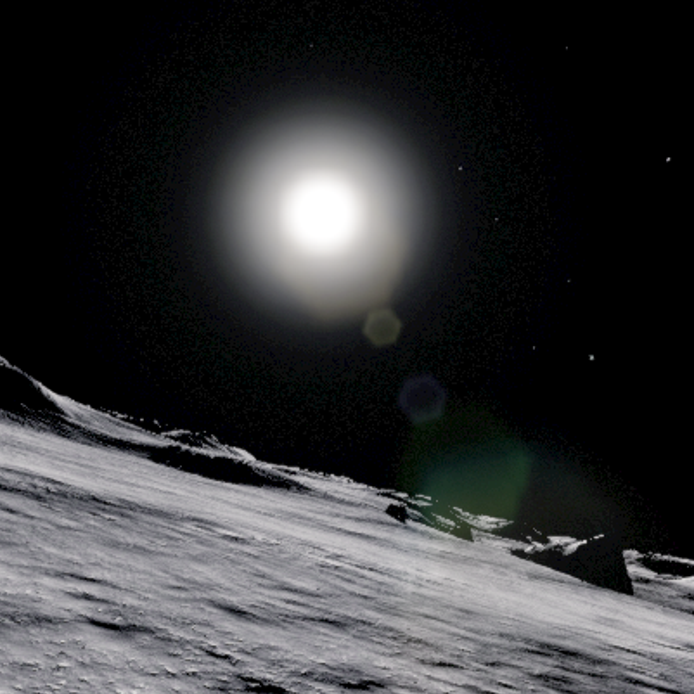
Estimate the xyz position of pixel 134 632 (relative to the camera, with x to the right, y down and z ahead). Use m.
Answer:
(-2.59, 3.60, 7.09)

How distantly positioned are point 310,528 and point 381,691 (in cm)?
2194

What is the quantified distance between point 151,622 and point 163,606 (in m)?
0.88

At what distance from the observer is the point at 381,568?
64.4ft

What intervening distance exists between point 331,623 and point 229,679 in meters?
3.98

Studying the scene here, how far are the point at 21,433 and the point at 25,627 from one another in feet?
145

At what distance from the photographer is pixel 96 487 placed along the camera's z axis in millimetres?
21972

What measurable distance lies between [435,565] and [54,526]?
736 inches

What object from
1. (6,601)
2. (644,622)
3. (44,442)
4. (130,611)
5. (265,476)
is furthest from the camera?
(265,476)

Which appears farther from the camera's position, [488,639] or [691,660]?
[691,660]

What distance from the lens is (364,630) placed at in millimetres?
10000

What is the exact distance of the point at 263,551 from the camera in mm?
16586

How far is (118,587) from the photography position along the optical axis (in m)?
8.94

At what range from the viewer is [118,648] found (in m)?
6.47

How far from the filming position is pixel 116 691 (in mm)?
5388

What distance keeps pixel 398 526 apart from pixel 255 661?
46728 millimetres

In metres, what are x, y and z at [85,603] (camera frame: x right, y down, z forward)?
(-3.47, 3.52, 7.79)

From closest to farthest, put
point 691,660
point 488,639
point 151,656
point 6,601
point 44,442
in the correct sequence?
1. point 151,656
2. point 6,601
3. point 488,639
4. point 691,660
5. point 44,442

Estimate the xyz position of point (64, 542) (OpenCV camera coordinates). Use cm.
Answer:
(-534, 385, 1117)

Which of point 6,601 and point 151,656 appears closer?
point 151,656

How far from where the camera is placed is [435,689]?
763 centimetres

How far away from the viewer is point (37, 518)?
42.3ft

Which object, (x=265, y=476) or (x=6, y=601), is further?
(x=265, y=476)
